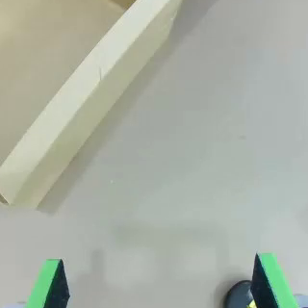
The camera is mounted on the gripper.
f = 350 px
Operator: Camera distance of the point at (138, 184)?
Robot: 26.4 cm.
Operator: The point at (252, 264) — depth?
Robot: 26.6 cm.
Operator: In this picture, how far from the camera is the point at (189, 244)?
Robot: 26.1 cm.
